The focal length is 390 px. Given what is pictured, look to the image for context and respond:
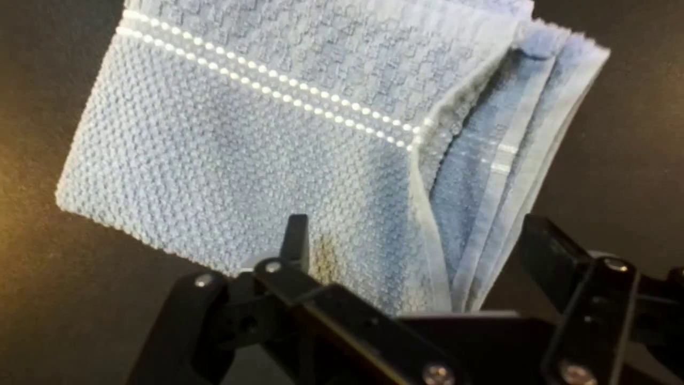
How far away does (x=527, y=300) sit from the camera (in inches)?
8.35

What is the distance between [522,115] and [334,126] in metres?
0.09

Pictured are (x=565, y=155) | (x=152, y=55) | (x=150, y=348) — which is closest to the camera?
(x=150, y=348)

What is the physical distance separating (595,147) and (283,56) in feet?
0.58

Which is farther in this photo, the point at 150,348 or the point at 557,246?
the point at 557,246

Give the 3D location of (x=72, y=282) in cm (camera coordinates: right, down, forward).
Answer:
(-15.7, 5.1, 22.7)

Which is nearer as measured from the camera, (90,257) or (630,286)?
(630,286)

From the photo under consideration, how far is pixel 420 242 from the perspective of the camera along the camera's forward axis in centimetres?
19.0

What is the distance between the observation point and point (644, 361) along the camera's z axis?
0.21 metres

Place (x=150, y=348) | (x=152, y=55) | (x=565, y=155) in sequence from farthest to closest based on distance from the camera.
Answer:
(x=565, y=155) → (x=152, y=55) → (x=150, y=348)

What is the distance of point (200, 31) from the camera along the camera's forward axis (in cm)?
19.2

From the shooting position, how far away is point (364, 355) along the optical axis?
76 mm

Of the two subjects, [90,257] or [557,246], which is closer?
[557,246]

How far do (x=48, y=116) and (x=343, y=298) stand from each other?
22.8cm

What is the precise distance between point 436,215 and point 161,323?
0.449 feet

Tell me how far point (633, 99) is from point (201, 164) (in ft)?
0.77

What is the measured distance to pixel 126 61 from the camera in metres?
0.20

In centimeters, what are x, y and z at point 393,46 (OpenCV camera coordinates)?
(2.5, -7.4, 19.6)

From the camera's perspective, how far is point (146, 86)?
193mm

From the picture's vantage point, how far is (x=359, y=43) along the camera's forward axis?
0.645 ft

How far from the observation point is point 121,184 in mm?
194

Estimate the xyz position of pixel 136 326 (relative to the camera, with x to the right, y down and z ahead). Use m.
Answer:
(-0.119, 0.076, 0.224)

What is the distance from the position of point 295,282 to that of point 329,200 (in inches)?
3.54
